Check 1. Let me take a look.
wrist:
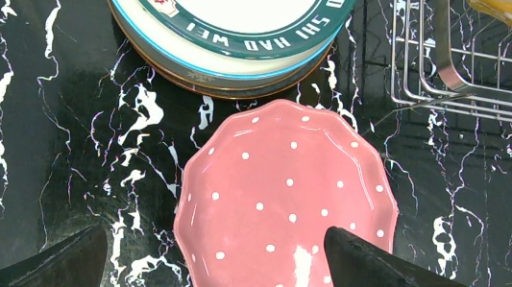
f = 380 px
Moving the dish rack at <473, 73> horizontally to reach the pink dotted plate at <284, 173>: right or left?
left
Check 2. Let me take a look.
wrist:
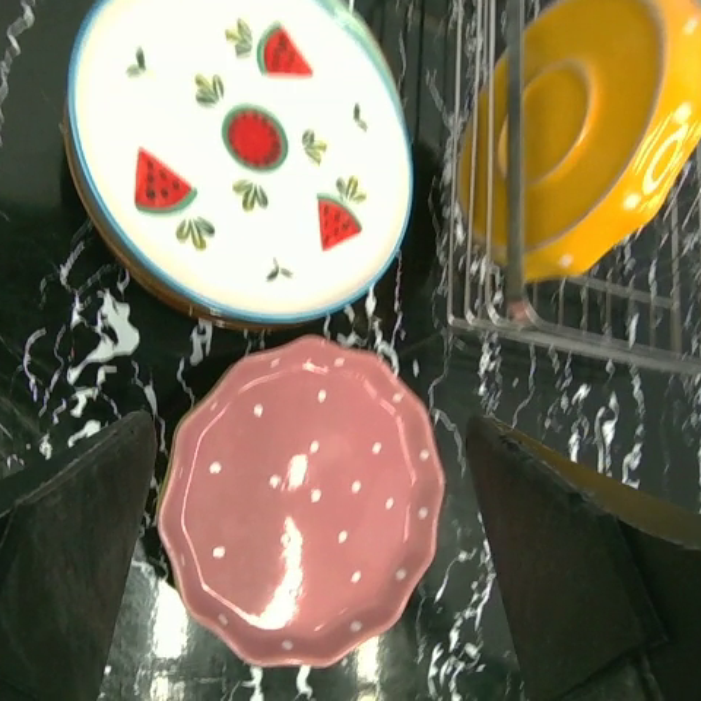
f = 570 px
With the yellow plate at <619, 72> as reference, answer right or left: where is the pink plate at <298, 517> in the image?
left
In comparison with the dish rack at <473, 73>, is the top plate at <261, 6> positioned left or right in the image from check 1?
left
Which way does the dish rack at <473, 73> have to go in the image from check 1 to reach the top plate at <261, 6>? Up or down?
up
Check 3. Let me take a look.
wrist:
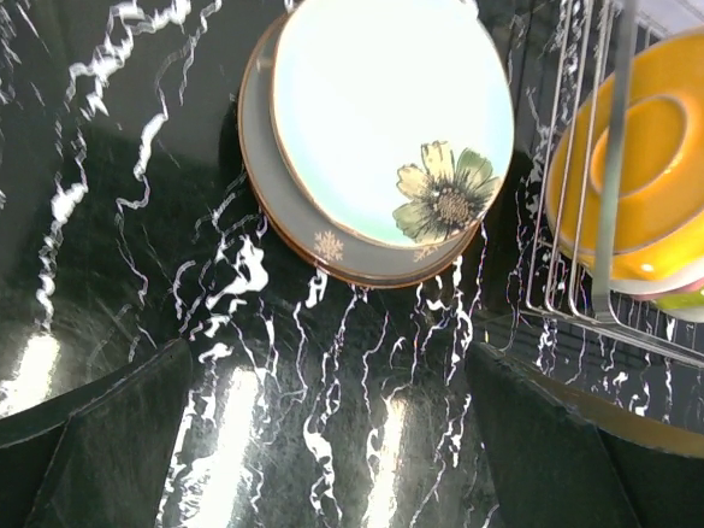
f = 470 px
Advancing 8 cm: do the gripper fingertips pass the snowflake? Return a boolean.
false
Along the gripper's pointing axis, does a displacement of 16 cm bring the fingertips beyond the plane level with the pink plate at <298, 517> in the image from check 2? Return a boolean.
true
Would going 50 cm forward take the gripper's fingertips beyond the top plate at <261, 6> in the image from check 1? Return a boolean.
true
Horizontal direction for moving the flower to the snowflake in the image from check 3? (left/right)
left
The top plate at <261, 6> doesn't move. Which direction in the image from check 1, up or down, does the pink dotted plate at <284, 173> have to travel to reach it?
up
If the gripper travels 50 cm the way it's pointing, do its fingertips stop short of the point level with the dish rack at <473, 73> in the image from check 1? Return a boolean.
false
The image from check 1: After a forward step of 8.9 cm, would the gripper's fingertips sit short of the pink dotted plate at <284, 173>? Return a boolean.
true
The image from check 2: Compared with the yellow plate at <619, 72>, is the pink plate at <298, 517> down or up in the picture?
down
